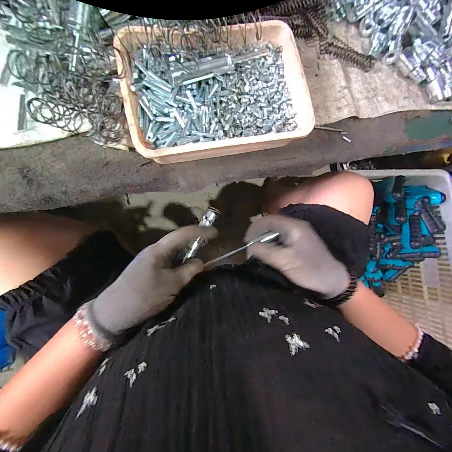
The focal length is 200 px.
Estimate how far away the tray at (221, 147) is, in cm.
22.9
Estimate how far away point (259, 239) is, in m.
0.272
